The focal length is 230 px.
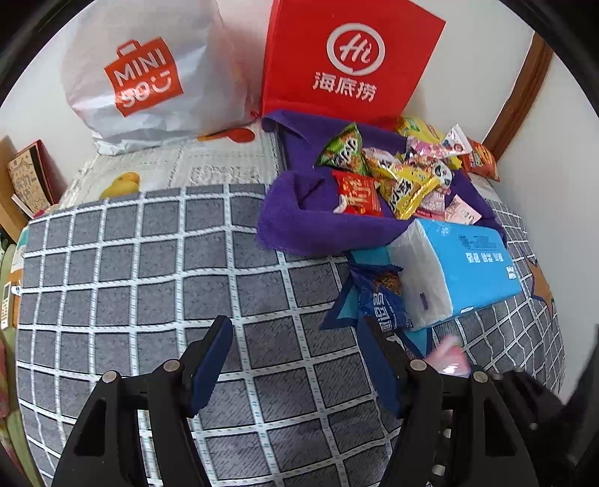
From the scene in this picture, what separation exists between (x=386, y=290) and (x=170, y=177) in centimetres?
24.8

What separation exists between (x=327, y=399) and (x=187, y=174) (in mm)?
256

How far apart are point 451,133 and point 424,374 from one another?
0.298 m

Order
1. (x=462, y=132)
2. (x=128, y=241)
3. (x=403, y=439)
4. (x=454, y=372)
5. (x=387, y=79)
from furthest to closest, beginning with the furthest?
(x=387, y=79)
(x=462, y=132)
(x=128, y=241)
(x=454, y=372)
(x=403, y=439)

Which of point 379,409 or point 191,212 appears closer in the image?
point 379,409

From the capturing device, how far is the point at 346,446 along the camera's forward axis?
0.388 ft

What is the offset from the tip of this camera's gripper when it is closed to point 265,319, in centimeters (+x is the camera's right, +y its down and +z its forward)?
(-2.1, 0.8, 3.2)

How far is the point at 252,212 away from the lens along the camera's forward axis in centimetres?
20.4

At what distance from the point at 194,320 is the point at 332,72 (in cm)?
33.7

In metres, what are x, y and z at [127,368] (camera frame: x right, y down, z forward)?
(-0.121, 0.078, 0.119)

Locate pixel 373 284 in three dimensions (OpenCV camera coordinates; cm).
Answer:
(6.3, 2.0, 18.0)

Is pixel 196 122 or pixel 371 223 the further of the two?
pixel 196 122

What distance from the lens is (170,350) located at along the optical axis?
135 mm

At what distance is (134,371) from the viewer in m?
0.120

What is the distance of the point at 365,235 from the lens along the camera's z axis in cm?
18.8

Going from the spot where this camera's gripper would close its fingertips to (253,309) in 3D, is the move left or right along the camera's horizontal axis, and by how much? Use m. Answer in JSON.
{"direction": "left", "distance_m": 0.031}

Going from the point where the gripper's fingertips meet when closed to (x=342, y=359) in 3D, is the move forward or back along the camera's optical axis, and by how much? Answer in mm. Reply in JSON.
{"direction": "forward", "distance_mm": 25}

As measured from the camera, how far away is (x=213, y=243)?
18.1 cm

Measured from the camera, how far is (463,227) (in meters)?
0.179

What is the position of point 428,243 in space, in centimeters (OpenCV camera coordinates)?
(10.6, -1.3, 16.2)

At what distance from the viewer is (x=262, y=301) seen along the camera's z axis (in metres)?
0.170

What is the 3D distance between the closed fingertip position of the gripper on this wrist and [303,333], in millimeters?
37

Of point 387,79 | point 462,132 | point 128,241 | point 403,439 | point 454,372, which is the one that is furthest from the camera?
point 387,79

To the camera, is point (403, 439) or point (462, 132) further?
point (462, 132)

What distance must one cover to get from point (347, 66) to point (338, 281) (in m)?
0.290

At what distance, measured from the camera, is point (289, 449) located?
0.114 meters

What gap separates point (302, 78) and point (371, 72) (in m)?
0.102
